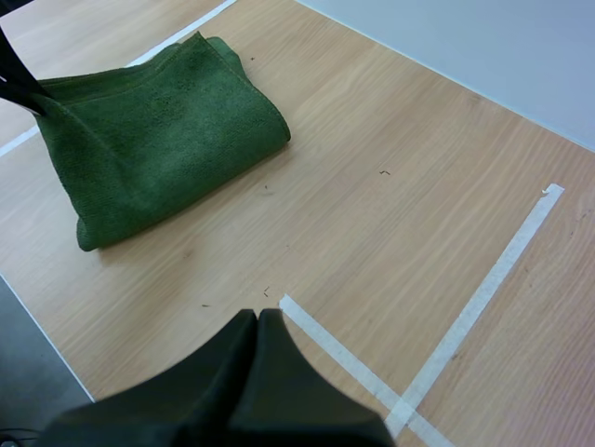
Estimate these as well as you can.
Question: Depth to the point at (524, 158), please.
A) 10 cm B) 19 cm C) 34 cm D) 62 cm
Answer: C)

Question: Depth to the point at (365, 244), please.
A) 63 cm B) 15 cm C) 7 cm D) 31 cm
Answer: D)

Question: Depth to the point at (79, 64), please.
A) 43 cm B) 24 cm
Answer: A)

Question: Depth to the point at (155, 181), please.
A) 15 cm B) 7 cm C) 31 cm
Answer: C)

Question: Depth to the point at (381, 186), please.
A) 50 cm B) 33 cm C) 113 cm D) 75 cm
Answer: B)

Question: Depth to the point at (569, 277), please.
A) 15 cm B) 29 cm
Answer: B)

